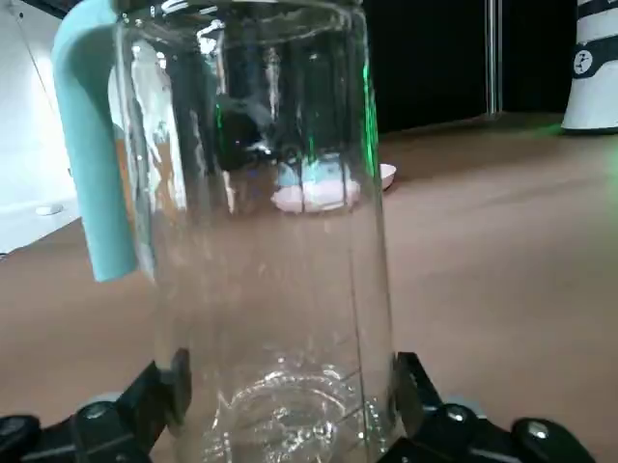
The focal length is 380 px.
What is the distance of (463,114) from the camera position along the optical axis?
1287 mm

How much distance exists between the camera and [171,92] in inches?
4.28

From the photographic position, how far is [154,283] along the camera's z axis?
0.13 m

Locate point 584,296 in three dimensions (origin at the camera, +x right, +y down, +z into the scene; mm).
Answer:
(157, 34, 212)

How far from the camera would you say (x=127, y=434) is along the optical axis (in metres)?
0.09

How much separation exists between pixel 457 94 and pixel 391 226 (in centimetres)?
108.1

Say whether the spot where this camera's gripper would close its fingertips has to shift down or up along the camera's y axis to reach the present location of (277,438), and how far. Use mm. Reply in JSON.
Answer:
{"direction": "down", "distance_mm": 21}

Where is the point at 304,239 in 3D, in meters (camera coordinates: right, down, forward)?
(-0.002, 0.001, 0.131)

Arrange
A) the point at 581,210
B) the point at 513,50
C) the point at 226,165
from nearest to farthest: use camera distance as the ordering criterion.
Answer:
the point at 226,165 → the point at 581,210 → the point at 513,50

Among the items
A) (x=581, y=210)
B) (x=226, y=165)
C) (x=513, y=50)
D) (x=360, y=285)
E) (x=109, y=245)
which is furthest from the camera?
(x=513, y=50)

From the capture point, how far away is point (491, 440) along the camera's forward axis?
0.09 m

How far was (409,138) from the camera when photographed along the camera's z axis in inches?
40.67

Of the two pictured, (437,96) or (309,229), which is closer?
(309,229)

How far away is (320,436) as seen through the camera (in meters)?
0.13

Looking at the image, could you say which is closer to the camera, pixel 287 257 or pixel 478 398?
pixel 287 257

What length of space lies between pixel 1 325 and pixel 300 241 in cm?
32.4

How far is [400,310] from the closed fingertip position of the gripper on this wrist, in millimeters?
100

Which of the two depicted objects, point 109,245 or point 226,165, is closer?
point 226,165

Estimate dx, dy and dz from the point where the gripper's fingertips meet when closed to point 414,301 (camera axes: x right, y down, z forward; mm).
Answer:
(75, -9, 84)

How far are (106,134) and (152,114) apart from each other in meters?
0.09

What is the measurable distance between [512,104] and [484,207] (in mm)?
1048

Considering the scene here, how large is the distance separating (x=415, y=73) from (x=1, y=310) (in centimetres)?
123.1

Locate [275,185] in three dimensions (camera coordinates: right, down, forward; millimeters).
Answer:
(-11, -17, 121)

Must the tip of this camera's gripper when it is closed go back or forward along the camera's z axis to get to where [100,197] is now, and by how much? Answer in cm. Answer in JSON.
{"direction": "forward", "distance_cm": 2.2}

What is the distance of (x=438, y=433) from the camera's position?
3.49 inches

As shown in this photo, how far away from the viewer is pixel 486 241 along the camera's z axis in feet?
1.00

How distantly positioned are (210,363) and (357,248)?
0.219ft
